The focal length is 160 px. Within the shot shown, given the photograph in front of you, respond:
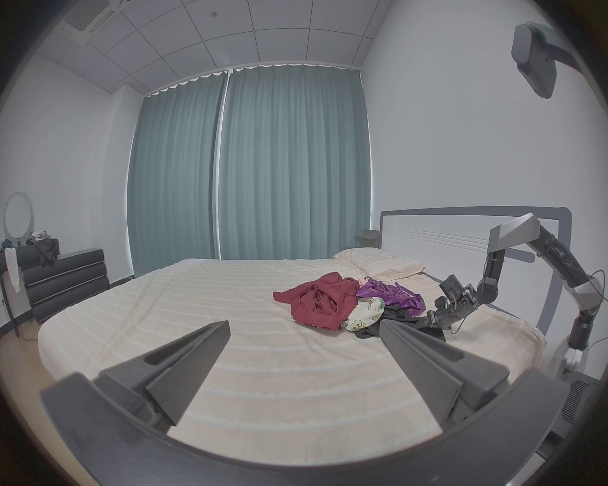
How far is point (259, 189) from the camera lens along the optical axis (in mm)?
1738

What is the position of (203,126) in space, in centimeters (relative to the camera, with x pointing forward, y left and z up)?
(158.0, 123.9, 144.6)

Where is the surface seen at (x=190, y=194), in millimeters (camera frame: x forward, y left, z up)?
(1694, 1343, 578)

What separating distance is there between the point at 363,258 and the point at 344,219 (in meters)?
0.82

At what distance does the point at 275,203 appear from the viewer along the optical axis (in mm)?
1769

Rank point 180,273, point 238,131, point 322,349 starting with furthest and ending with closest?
point 238,131, point 180,273, point 322,349

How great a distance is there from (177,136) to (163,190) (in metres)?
0.72

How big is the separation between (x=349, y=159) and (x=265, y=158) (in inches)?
37.89

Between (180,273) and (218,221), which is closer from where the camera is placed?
(180,273)

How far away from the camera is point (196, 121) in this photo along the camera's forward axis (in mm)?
1561

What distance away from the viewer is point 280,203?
1.77 metres

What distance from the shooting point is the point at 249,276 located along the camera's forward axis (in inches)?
42.26

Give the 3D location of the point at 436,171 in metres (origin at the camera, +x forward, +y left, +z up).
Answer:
(0.808, -0.844, 0.446)

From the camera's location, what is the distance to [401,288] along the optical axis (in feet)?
2.60

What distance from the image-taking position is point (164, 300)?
2.073 feet

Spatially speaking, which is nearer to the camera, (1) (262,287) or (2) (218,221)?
(1) (262,287)

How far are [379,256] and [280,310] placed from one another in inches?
35.33

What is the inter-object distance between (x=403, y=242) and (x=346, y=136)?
55.06 inches

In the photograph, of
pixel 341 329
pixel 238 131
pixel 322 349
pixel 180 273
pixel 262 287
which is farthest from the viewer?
pixel 238 131

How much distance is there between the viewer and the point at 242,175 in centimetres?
170.5

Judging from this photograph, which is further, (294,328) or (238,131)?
(238,131)

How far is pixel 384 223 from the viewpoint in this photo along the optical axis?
4.808ft

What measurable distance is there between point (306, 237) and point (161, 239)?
1.91 meters
